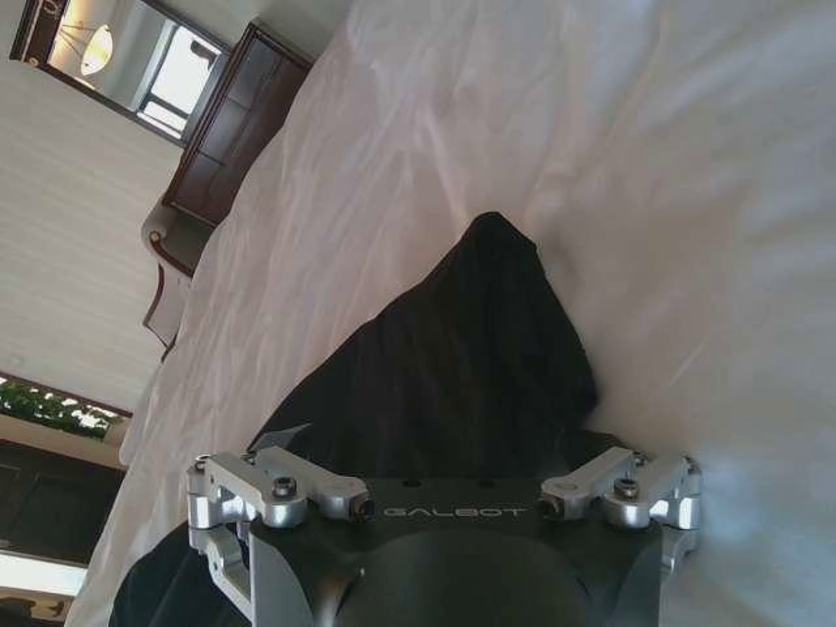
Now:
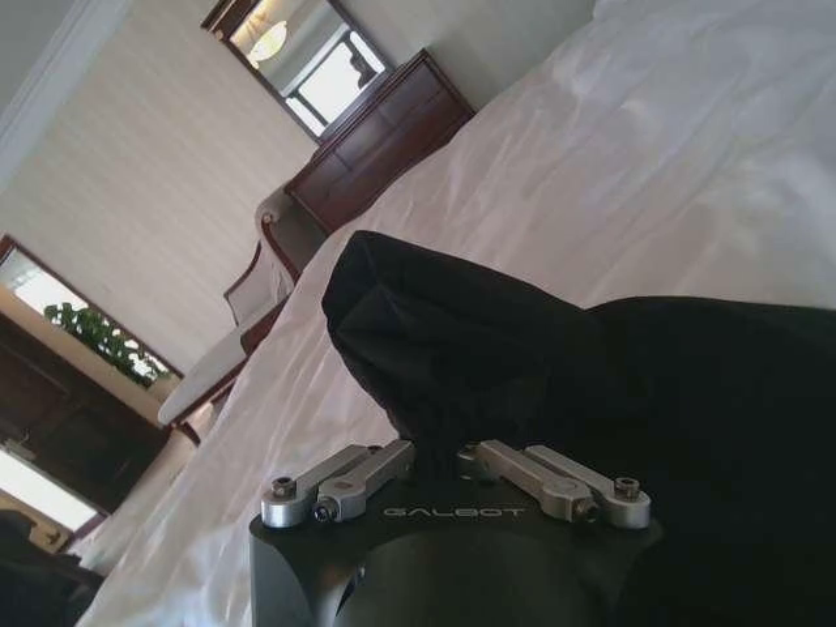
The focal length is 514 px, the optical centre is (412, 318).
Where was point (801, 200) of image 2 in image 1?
[430, 140]
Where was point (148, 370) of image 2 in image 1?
[97, 421]
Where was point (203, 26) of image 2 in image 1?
[12, 58]
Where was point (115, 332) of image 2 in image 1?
[48, 396]
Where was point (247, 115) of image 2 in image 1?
[99, 138]
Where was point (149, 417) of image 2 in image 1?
[111, 463]
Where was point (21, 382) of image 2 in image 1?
out of view
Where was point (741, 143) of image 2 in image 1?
[418, 94]
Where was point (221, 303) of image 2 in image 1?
[142, 332]
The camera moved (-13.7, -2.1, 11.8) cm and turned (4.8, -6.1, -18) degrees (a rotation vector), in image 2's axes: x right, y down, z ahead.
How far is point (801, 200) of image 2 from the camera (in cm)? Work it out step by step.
Match in image 1: (430, 140)
Lens distortion: small
With the camera's turn undone = (430, 140) rotated by (-4.8, 6.1, 18) degrees = (530, 207)
Disparity in x = 530 - 801 = -271 px
Pixels from centre = 530 - 412 = 118 px
Depth = (focal length * move right - pixels from centre * move ahead) / disparity = (514 * (-13.7) - 118 * 11.8) / (-271) = (-7041.8 - 1392.4) / (-271) = -8434.2 / (-271) = 31.1 cm
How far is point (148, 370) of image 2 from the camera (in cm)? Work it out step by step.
Match in image 1: (97, 421)
Lens distortion: small
With the camera's turn undone = (97, 421) rotated by (-4.8, 6.1, 18) degrees = (142, 368)
Disparity in x = 142 - 148 = -6 px, too small to triangulate
Estimated depth ≈ 478.4 cm
